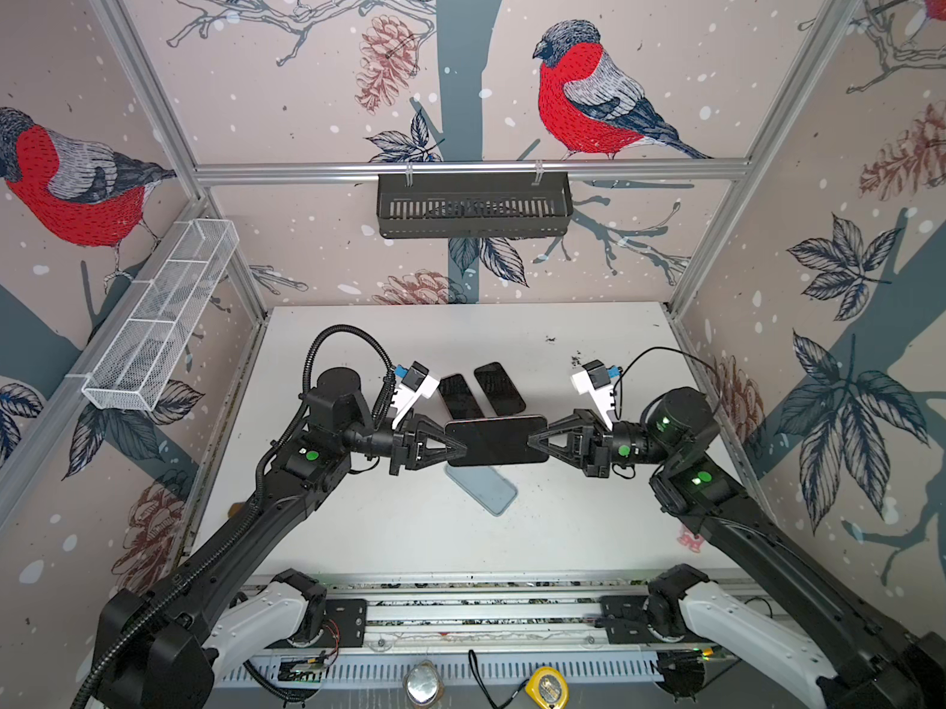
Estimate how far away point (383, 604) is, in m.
0.779
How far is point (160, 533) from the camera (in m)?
0.856
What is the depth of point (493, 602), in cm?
77.9
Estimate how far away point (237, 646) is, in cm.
51.3
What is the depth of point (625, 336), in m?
1.179
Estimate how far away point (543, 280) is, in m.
1.218
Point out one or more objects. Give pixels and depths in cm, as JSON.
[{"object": "silver round object", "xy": [424, 683], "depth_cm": 60.3}, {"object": "black wire basket", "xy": [480, 205], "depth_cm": 107.9}, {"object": "white mesh tray", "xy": [137, 363], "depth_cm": 72.6}, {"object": "black cable", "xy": [474, 666], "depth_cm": 70.7}, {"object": "yellow tape measure", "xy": [547, 687], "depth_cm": 67.1}]
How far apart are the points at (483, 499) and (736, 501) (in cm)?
46.9
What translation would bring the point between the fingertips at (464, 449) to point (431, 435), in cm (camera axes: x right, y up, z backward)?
-4.8, 2.4, 2.1
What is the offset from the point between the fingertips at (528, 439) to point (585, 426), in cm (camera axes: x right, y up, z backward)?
7.1, 2.4, 2.9
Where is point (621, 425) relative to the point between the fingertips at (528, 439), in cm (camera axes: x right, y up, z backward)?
12.6, 2.2, 1.5
